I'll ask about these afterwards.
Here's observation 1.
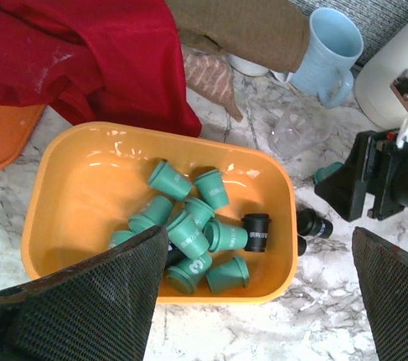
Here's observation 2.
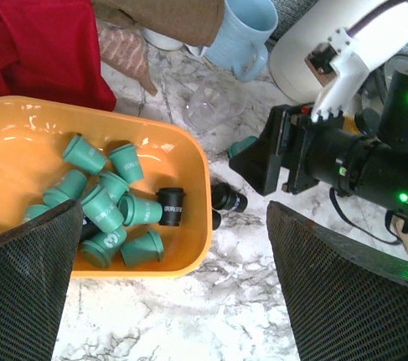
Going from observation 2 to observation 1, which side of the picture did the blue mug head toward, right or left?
right
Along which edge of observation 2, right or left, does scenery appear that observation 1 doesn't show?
right
